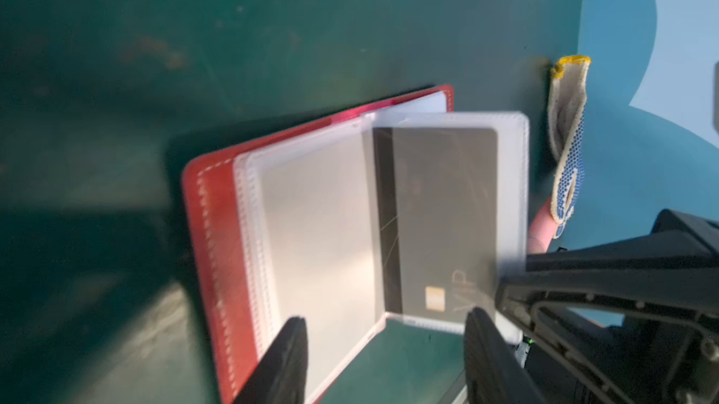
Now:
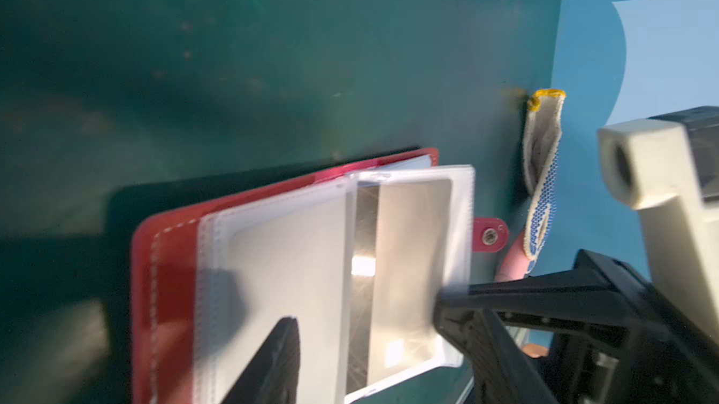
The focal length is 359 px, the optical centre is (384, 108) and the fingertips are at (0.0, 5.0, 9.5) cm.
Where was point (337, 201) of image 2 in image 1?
[354, 140]
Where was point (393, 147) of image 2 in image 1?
[409, 87]
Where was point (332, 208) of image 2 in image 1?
[350, 148]
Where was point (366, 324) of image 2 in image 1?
[395, 258]
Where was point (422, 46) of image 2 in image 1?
[441, 10]
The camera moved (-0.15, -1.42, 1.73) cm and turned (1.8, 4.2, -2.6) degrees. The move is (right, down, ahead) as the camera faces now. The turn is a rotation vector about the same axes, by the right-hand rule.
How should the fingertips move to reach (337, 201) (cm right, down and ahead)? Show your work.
Same point in image 1: (354, 140)
Lens distortion: small, but non-square pixels can throw off triangulation
Depth by eye ≈ 13.2 cm
Right of the camera ≈ -1.7 cm
Down from the camera ≈ 3.2 cm
Offset = (right, down, depth) - fingertips = (-1.7, 3.2, 13.2) - (0.0, 5.0, 9.5) = (-1.7, -1.8, 3.7) cm
Between the fingers? no
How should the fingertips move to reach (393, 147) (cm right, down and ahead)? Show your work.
Same point in image 1: (409, 87)
Lens distortion: small, but non-square pixels can throw off triangulation
Depth by eye ≈ 17.5 cm
Right of the camera = (x - centre x) × depth / focal length = (393 - 384) × 17.5 / 359 = 0.4 cm
Down from the camera = (y - centre y) × depth / focal length = (147 - 108) × 17.5 / 359 = 1.9 cm
Offset = (right, down, depth) - fingertips = (0.4, 1.9, 17.5) - (0.0, 5.0, 9.5) = (0.4, -3.1, 8.0) cm
Between the fingers? no
